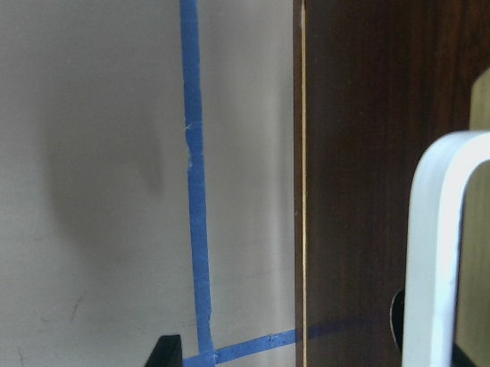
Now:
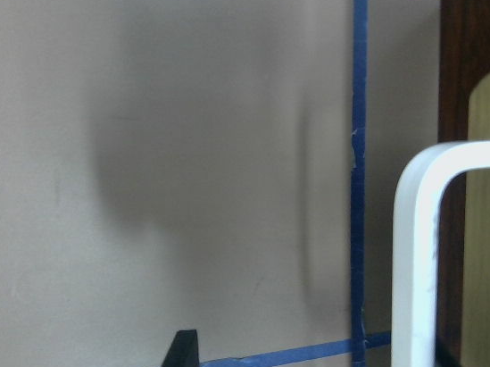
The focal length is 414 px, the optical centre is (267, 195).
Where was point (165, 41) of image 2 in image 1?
out of view
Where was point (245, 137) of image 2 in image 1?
[45, 134]
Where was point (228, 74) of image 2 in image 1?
[14, 57]
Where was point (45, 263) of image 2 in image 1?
out of view
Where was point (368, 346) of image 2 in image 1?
[218, 361]
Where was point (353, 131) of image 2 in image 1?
[187, 126]
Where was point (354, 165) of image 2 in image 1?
[191, 164]
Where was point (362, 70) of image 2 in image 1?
[194, 54]
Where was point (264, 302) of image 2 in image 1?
[87, 325]
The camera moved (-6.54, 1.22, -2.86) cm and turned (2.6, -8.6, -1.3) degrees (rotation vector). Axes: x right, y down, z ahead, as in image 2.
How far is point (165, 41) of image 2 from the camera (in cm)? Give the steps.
Same point in image 1: out of view, so can't triangulate
Estimated depth ≈ 23.4 cm
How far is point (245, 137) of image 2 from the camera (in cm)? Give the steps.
Same point in image 1: (45, 134)
Lens distortion: small
Without the rotation = (45, 134) rotated by (-2.6, 8.6, 1.3) degrees = (122, 152)
Disparity in x = 122 - 245 = -123 px
Pixels from centre = 122 - 267 = -145 px
Depth = (focal length × move right - pixels from centre × move ahead) / disparity = (414 × (-6.54) - (-145) × (-2.86)) / (-123) = (-2707.56 - 414.7) / (-123) = -3122.26 / (-123) = 25.4 cm
